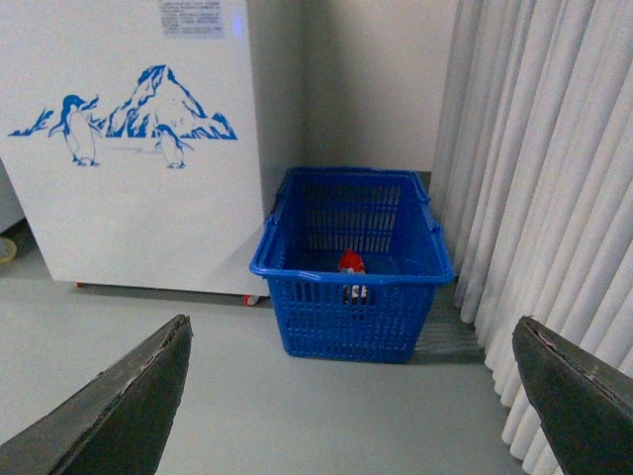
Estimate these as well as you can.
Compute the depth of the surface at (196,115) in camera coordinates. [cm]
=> 68.7 centimeters
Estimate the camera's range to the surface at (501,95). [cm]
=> 66.1 centimeters
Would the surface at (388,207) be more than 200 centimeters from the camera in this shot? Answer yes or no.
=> No
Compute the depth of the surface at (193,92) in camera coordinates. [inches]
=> 26.2 inches
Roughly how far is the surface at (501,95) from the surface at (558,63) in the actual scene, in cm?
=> 17.0 centimeters
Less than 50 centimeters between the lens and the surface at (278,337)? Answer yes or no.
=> No
